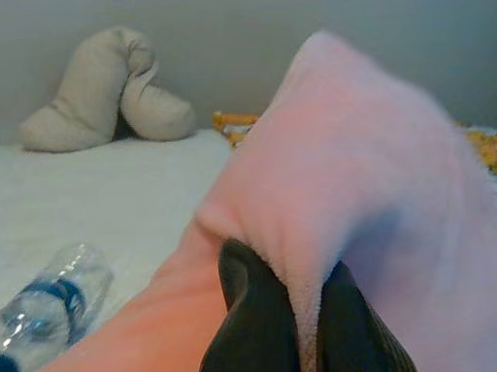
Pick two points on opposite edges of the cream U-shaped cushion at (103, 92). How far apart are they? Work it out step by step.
True size ≈ 27.9 cm
Opposite edges: (97, 33), (109, 141)
Apparent size = √((109 - 97)² + (141 - 33)²) = 109 px
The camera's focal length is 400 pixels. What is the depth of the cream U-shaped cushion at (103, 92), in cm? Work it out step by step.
Depth = focal length · true size / apparent size = 400 · 27.9 / 109 = 102.4 cm
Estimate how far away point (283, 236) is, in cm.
8.1
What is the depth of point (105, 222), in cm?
62.9
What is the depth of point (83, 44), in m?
1.038
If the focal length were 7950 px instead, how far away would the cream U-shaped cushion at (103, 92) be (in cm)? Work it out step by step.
Depth = focal length · true size / apparent size = 7950 · 27.9 / 109 = 2034.9 cm
